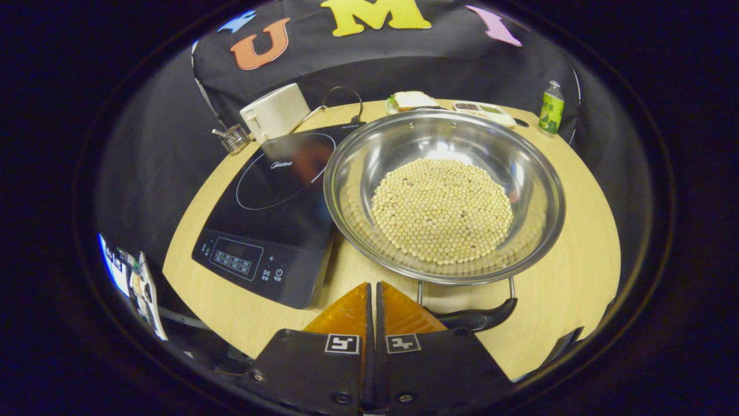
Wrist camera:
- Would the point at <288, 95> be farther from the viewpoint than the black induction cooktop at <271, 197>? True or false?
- true
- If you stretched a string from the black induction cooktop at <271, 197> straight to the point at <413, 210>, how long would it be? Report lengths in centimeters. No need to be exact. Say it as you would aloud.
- twenty centimetres
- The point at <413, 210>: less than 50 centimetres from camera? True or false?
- true
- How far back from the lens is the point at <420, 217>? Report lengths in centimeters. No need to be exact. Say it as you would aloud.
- twenty-two centimetres
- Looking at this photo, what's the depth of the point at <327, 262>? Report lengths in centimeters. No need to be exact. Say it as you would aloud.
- eighteen centimetres
